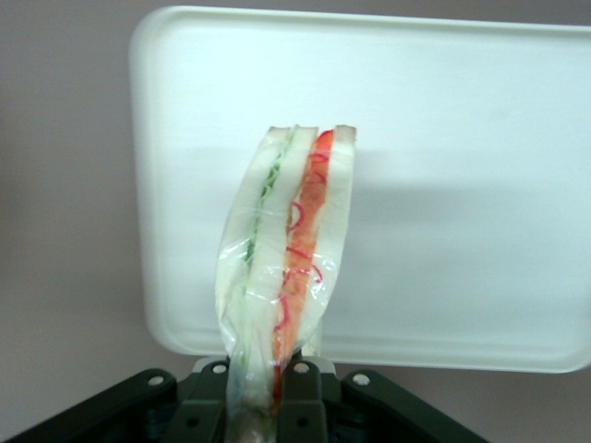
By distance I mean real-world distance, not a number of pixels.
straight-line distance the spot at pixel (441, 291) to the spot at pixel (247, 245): 219 mm.
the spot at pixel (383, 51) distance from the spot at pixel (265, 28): 84 mm.
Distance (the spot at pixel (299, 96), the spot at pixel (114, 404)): 222 mm.
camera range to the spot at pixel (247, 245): 133 mm.
